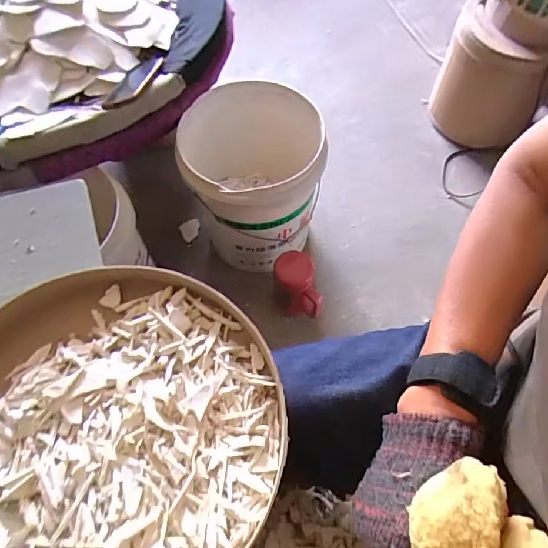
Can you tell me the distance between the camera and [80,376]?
394mm

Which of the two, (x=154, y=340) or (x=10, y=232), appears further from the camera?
(x=10, y=232)

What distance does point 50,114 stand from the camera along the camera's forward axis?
0.76 metres

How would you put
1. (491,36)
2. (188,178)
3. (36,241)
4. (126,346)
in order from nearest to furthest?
(126,346), (36,241), (188,178), (491,36)

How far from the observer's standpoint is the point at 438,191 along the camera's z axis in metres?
1.09

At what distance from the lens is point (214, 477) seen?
35.9 cm

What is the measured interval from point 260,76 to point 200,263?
2.335 ft

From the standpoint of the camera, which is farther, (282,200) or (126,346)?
(282,200)

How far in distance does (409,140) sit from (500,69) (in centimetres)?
25.2

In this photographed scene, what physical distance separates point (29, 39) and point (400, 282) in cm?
90.8

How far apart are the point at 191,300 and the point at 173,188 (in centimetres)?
75.5

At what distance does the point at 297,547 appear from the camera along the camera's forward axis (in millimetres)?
455

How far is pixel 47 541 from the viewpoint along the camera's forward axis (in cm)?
33.8

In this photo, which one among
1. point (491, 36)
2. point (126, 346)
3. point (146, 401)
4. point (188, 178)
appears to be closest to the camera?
point (146, 401)

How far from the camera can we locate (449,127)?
1131mm

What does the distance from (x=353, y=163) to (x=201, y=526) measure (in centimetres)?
97.8

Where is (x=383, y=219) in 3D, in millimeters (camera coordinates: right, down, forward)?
(278, -138, 1083)

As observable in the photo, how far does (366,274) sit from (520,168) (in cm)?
74.3

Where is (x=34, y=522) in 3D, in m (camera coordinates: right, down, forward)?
(-0.195, 0.203, 0.344)

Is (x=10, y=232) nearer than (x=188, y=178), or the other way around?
(x=10, y=232)

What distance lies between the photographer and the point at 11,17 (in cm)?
80.6

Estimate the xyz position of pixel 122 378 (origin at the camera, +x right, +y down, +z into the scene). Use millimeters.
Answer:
(-142, 98, 398)

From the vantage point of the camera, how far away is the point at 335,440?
1.341 feet
